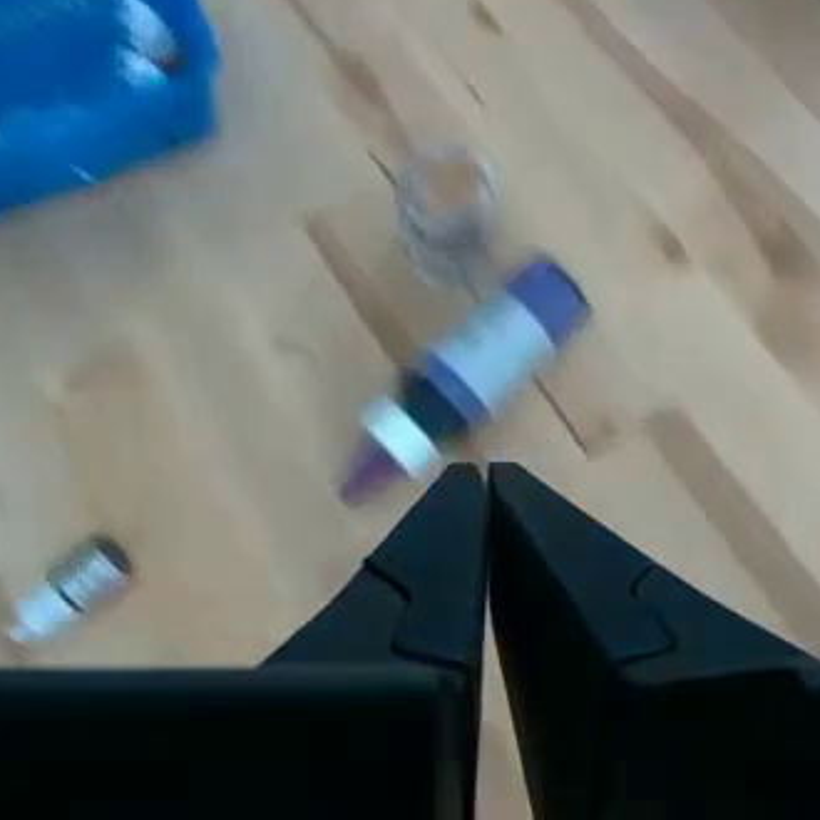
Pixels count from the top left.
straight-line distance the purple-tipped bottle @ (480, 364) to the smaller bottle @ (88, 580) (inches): 7
